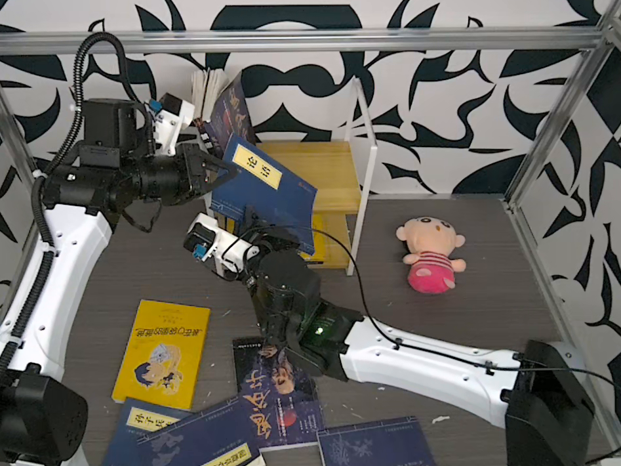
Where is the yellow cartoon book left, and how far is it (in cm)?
(162, 361), 94.5 cm
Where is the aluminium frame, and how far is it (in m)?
(606, 37), 0.934 m
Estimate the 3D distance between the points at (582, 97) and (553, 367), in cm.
81.0
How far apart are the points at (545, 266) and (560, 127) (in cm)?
31.9
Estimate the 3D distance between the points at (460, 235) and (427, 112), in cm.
28.4
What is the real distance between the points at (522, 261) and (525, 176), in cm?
22.3
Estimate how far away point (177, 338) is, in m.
0.98
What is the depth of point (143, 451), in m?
0.84
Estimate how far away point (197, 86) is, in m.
0.84
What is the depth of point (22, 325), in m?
0.47
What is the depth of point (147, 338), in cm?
97.4
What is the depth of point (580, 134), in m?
1.05
